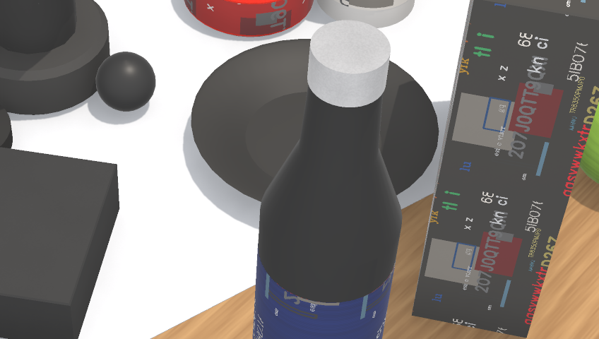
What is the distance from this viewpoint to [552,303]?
71.6cm

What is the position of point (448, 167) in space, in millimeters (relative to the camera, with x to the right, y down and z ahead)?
(69, -1, 620)

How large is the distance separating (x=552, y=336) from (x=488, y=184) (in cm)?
12.0

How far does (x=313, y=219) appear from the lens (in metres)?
0.537

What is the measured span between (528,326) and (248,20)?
0.269m

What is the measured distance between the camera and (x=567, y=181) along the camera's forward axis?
0.612 m

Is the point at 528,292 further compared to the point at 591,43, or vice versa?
the point at 528,292

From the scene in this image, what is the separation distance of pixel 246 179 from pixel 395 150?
3.59 inches

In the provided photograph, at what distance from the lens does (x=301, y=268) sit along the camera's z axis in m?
0.550

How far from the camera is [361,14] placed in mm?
853

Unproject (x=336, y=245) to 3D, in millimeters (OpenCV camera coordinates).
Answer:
(15, 31, 541)

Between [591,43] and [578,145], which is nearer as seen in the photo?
[591,43]

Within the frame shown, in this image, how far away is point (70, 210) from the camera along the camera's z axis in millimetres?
691

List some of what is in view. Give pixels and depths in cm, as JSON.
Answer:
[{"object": "bottle", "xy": [332, 201], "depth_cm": 53.2}]

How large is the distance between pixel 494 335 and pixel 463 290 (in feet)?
0.118

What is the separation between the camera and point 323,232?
538 millimetres

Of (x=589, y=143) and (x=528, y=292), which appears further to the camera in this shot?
(x=589, y=143)

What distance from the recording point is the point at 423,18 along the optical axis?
0.871 metres
